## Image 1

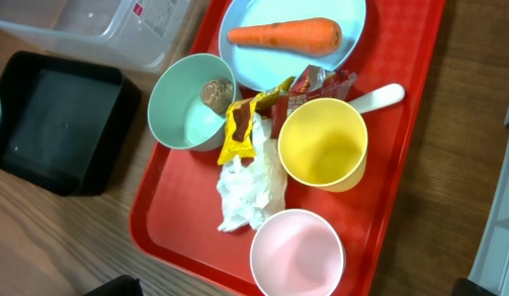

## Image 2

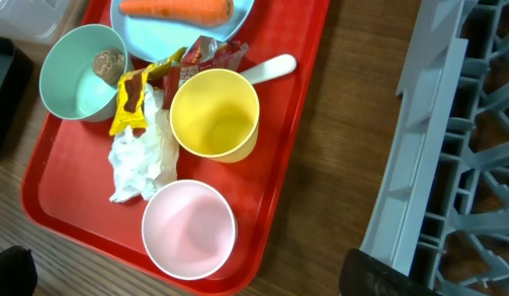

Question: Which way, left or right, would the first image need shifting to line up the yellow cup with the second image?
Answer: left

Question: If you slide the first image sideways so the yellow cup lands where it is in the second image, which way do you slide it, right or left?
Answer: left

